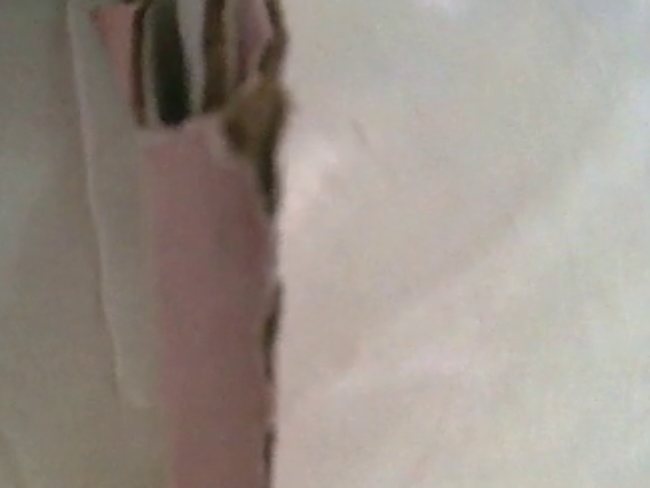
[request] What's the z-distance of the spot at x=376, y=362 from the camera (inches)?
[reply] Judging by eye, the spot at x=376, y=362 is 5.6 inches from the camera.
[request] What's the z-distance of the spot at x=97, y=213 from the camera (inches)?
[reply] Judging by eye, the spot at x=97, y=213 is 4.4 inches from the camera.
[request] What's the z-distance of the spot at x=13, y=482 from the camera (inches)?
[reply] Judging by eye, the spot at x=13, y=482 is 4.7 inches from the camera.
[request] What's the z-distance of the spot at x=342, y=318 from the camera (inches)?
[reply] Judging by eye, the spot at x=342, y=318 is 5.3 inches from the camera.
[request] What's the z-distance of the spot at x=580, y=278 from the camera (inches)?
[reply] Judging by eye, the spot at x=580, y=278 is 6.1 inches from the camera.
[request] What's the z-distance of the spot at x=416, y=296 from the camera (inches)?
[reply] Judging by eye, the spot at x=416, y=296 is 5.5 inches from the camera.
